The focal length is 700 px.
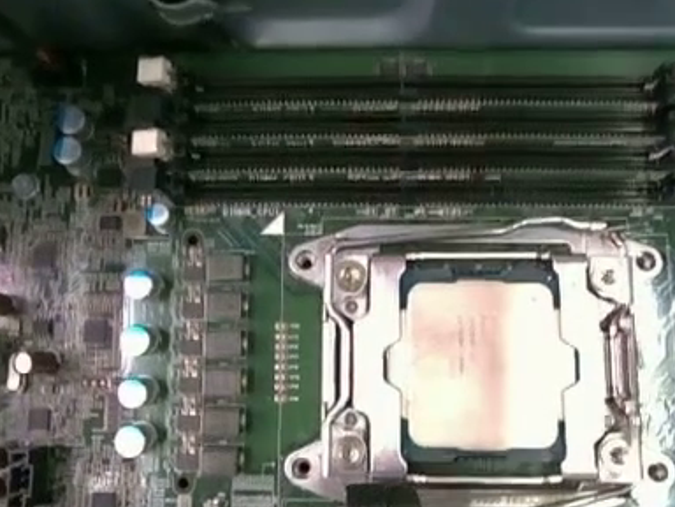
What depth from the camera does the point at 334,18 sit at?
195 millimetres

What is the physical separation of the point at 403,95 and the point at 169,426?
4.43 inches

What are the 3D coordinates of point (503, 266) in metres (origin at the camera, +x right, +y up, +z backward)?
(0.045, -0.003, -0.190)

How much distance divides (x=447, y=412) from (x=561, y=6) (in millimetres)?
111

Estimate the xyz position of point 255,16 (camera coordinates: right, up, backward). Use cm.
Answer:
(-2.3, 6.7, -19.5)

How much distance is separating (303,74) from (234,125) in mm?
26

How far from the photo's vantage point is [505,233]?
0.19m

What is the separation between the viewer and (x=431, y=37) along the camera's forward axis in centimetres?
20.0

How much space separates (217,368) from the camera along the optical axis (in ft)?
0.61

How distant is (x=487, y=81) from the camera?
7.82 inches

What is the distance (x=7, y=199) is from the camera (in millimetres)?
201

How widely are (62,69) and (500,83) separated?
129 millimetres

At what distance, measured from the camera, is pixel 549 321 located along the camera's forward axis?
183 mm

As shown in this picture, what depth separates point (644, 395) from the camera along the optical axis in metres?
0.19

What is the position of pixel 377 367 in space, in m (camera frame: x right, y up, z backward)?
(0.010, -0.030, -0.184)

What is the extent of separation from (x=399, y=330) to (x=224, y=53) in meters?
0.10

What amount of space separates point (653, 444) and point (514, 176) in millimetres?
81

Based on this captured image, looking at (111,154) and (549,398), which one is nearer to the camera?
(549,398)

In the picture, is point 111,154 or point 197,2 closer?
point 197,2

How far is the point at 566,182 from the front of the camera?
0.19 meters

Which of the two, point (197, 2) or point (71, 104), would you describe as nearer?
point (197, 2)
